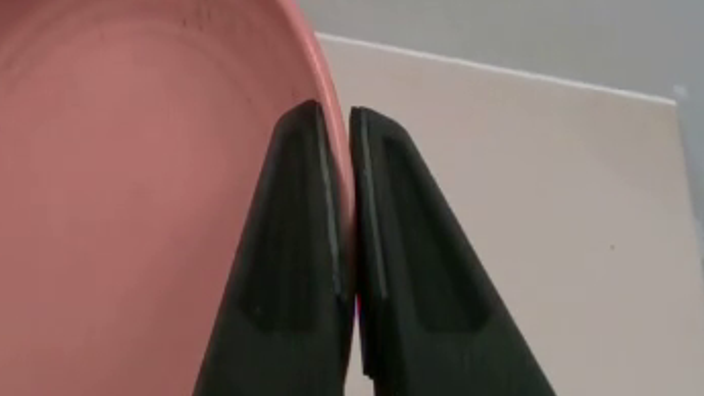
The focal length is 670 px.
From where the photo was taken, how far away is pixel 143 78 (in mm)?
175

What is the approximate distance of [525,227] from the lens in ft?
1.75

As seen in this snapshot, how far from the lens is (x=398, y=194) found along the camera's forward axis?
0.11m

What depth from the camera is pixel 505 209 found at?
547 millimetres

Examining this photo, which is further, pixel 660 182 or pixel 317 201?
pixel 660 182

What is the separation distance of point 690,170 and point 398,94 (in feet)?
0.99

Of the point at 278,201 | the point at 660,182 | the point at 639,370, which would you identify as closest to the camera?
the point at 278,201

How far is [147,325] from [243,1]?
8.3 centimetres

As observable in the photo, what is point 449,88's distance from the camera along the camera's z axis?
661mm

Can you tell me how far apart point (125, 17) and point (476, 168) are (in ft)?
1.42

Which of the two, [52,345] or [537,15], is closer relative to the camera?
[52,345]

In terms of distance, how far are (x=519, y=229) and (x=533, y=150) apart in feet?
0.34

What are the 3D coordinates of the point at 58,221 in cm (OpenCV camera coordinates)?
(-8.4, 0.7, 18.5)

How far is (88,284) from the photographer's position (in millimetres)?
177

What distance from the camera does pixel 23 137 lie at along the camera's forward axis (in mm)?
192

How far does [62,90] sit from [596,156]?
50.5 centimetres

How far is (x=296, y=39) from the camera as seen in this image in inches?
5.34

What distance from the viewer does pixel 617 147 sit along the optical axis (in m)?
0.60

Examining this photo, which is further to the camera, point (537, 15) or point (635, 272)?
point (537, 15)

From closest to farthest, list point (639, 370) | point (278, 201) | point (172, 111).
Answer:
1. point (278, 201)
2. point (172, 111)
3. point (639, 370)

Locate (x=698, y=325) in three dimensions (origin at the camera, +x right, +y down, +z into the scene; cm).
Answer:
(22.5, 8.2, 46.7)

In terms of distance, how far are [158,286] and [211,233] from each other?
2.1cm

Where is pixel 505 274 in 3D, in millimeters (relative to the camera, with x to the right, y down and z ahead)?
(107, 53, 493)
